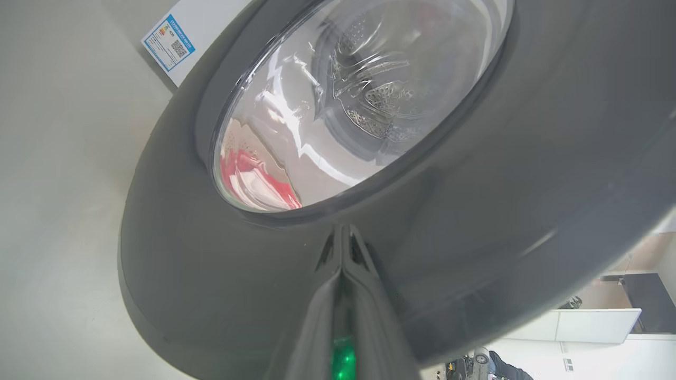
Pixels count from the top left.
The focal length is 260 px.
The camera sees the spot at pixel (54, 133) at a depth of 34.3 cm.
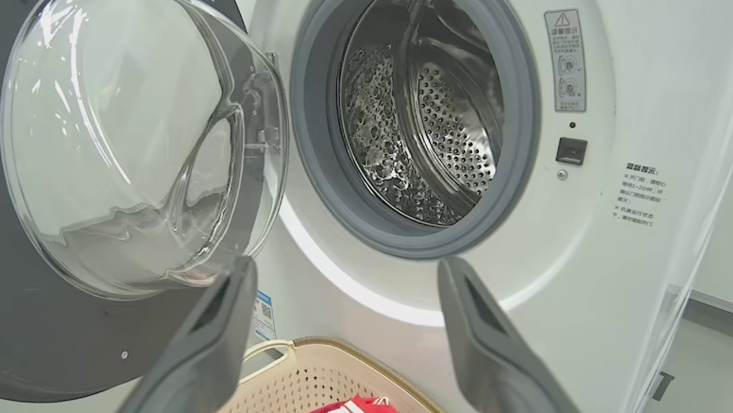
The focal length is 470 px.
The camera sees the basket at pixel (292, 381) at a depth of 62.4 cm.
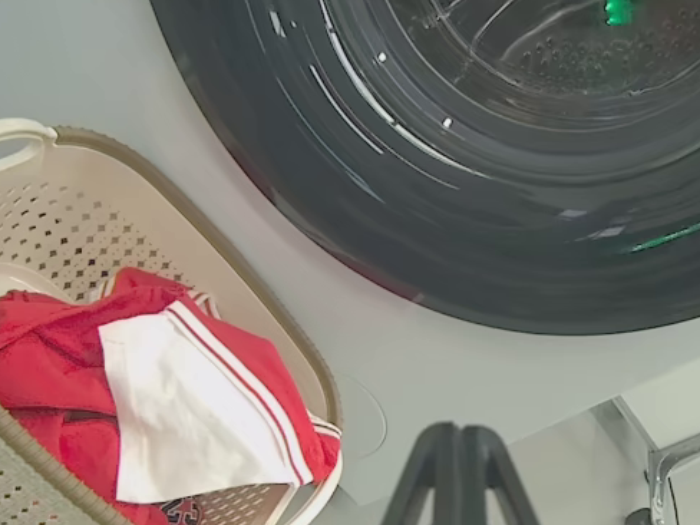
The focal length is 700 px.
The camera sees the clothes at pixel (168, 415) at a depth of 41.7 cm.
